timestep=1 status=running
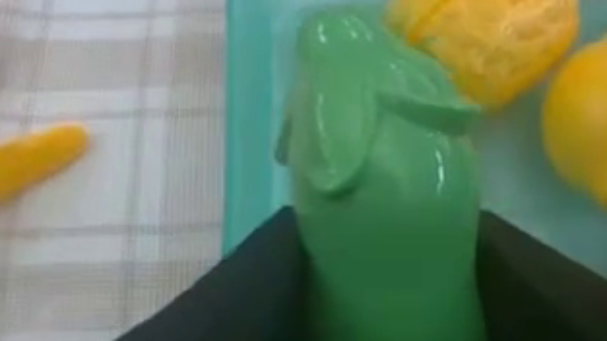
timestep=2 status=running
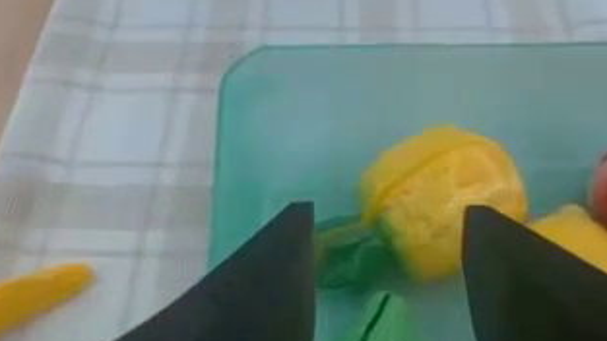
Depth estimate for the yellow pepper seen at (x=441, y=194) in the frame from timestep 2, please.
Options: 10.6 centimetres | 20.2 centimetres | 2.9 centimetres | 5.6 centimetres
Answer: 20.2 centimetres
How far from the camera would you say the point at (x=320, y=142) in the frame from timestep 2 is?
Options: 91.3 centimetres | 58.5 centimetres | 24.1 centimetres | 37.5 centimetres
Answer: 24.1 centimetres
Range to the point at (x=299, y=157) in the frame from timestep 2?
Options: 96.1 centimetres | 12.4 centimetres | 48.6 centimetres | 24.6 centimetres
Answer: 24.6 centimetres
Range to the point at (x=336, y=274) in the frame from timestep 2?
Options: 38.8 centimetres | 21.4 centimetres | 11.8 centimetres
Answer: 21.4 centimetres
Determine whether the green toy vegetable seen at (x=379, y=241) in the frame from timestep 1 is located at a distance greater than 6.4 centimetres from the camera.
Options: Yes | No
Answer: Yes
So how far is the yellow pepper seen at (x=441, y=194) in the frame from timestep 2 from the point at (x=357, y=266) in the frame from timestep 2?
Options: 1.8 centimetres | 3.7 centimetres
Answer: 3.7 centimetres
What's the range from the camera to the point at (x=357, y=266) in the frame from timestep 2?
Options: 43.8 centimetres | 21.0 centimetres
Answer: 21.0 centimetres
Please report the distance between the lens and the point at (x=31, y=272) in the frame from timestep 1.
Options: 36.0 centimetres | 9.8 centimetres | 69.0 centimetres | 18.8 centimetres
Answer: 18.8 centimetres
